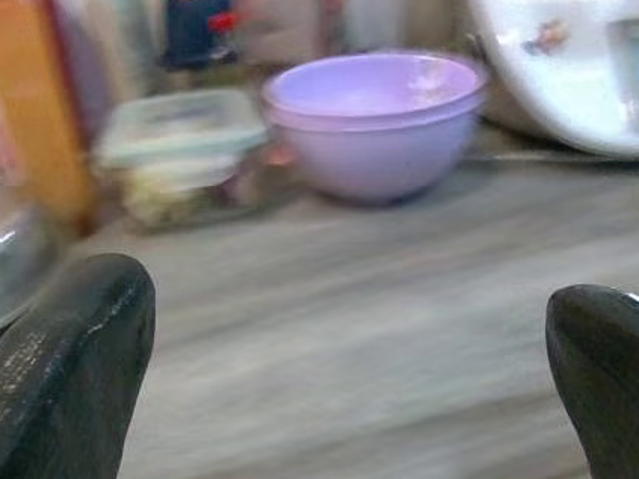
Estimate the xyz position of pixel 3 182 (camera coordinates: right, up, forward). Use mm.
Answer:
(-168, 31, 326)

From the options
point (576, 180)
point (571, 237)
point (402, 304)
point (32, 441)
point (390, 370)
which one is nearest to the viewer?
point (32, 441)

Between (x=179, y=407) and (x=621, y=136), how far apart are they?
1.071ft

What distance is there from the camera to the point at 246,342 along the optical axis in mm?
270

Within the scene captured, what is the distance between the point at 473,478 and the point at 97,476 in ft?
0.477

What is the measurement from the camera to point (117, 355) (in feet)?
0.268

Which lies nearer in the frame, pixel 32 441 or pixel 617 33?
pixel 32 441

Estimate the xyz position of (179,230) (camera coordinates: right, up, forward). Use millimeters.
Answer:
(-87, 5, 379)

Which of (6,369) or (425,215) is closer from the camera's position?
(6,369)

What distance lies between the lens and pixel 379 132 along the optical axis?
1.169ft

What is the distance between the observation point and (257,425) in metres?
0.221

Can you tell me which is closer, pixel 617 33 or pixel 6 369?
pixel 6 369

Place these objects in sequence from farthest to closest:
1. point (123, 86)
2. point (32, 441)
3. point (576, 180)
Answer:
1. point (123, 86)
2. point (576, 180)
3. point (32, 441)

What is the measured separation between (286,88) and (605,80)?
8.26 inches

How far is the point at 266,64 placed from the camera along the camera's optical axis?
1.568 ft

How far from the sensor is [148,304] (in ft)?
0.315

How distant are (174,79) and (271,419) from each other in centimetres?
42.4

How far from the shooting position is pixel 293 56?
476 mm

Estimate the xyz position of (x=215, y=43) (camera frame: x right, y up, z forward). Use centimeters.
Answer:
(-9.1, 17.1, 54.0)

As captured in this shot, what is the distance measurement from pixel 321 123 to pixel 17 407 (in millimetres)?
318

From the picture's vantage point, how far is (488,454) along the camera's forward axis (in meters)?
0.200

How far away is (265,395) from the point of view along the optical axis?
0.777 ft

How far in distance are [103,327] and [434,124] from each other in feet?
1.011
